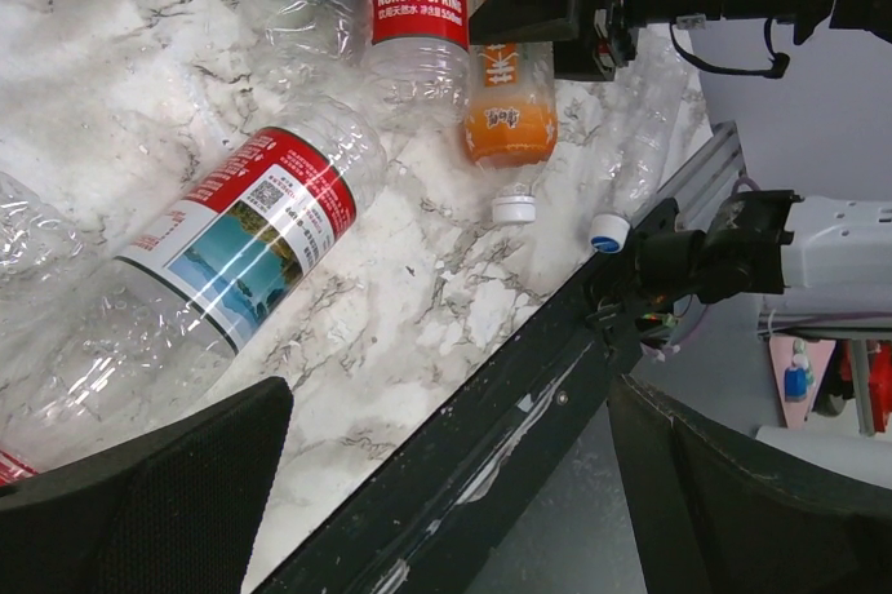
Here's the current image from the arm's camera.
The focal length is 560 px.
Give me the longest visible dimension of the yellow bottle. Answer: 12.4cm
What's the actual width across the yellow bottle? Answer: 6.2cm
